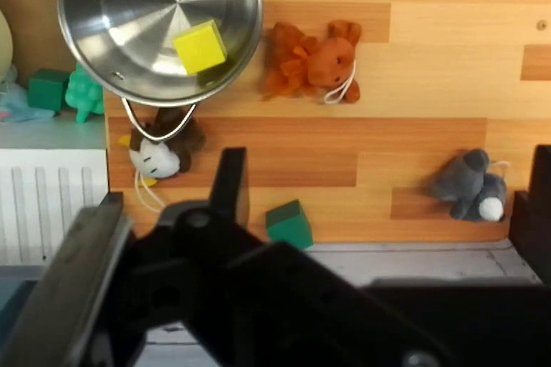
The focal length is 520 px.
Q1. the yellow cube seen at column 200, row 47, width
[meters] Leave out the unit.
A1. 0.034

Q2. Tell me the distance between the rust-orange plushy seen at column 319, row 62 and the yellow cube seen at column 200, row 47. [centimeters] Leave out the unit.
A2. 8.8

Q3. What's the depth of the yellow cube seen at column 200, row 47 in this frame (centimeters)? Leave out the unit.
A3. 38.2

